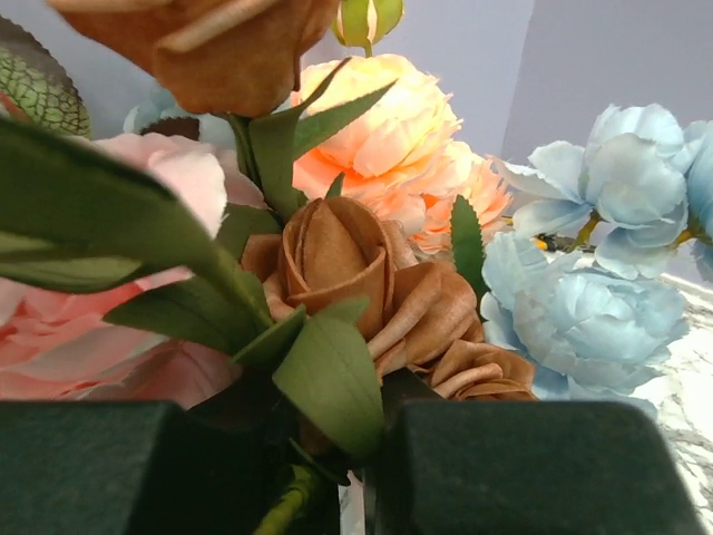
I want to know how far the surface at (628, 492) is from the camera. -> ~2.9 cm
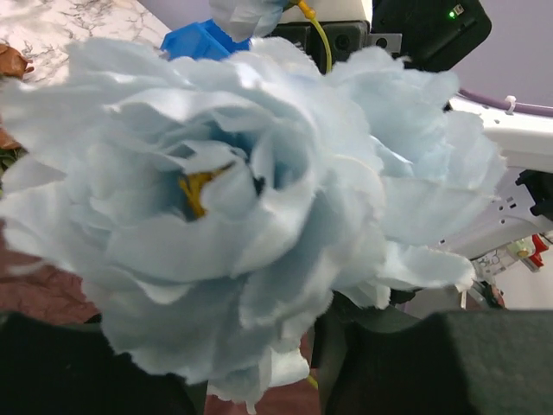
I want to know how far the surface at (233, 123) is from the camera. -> ~6.2 cm
